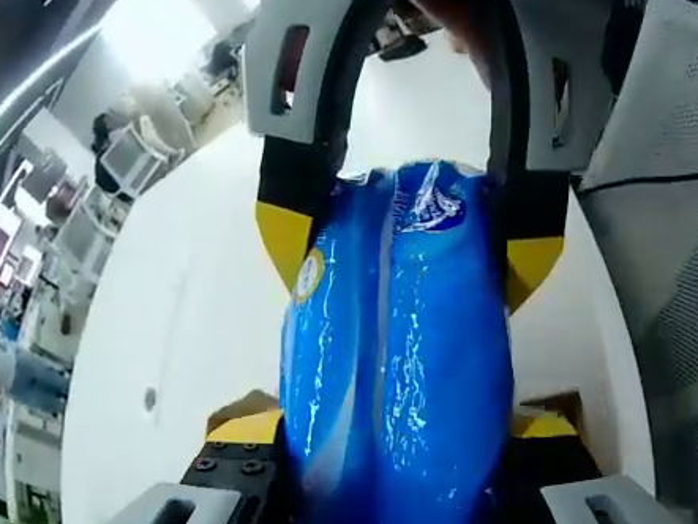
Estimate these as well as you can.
1. What's the range from the camera to the white desk at <195, 310>? (Unit: cm)
46.7
2. Please tell me the depth of point <122, 171> as seen from the camera. (Unit: cm)
233.3
3. Is point <168, 254> less than 100 centimetres from the camera? Yes or no?
yes
4. point <446, 95> further than 24 centimetres from cam
Yes or no?
yes
5. how far apart point <591, 152> and the white desk at <195, 310>
(Unit: cm)
50.7
